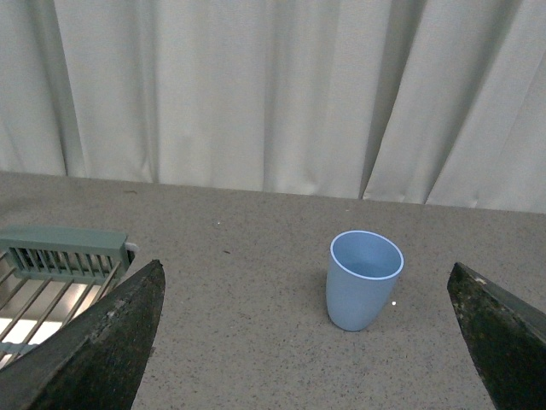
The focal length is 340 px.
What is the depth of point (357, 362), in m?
0.377
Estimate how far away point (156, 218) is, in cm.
57.4
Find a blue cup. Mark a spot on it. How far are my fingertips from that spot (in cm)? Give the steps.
Where the fingertips would meet: at (302, 281), depth ≈ 10.2 cm
Blue cup: at (363, 280), depth ≈ 34.1 cm
Ahead = object depth - fingertip depth = 34.1 - 10.2 = 23.9 cm
Right of the fingertips ≈ 8.2 cm
Down from the fingertips ≈ 4.9 cm
Straight-line distance = sqrt(ahead^2 + right^2 + down^2) = sqrt(23.9^2 + 8.2^2 + 4.9^2) = 25.7 cm
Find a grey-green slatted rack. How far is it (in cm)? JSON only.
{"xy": [60, 257], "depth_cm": 50.9}
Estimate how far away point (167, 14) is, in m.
0.513
